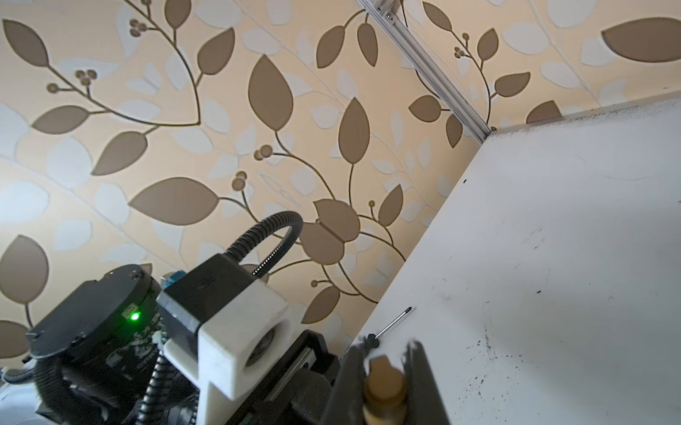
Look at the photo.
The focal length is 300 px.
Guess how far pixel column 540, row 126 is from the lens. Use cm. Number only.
58.6
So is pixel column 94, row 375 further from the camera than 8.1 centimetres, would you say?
yes
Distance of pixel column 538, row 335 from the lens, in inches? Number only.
13.9
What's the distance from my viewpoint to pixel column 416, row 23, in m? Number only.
0.679
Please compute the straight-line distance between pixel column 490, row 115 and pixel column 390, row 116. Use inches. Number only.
10.7
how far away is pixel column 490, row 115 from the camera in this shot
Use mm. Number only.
740
